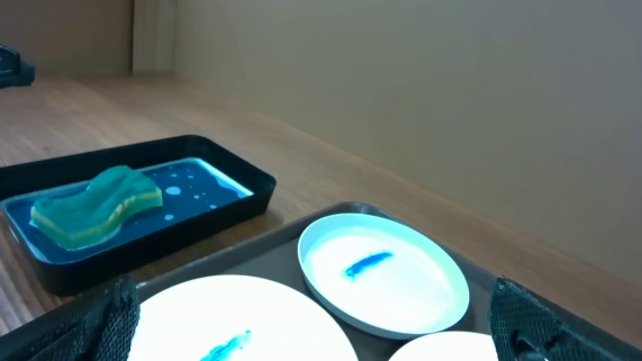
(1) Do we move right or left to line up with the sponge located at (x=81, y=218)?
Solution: left
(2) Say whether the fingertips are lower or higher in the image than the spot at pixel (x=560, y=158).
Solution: lower
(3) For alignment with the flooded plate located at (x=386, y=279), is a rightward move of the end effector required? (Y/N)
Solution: Y
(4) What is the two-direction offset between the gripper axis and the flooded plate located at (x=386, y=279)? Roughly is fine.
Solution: right by 77mm, then down by 210mm
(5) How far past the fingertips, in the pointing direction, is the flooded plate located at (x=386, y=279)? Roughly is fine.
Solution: 235mm
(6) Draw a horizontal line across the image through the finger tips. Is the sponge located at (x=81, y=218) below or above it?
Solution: above
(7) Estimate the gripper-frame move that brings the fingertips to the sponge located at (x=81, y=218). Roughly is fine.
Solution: left by 229mm, then down by 127mm, then forward by 225mm
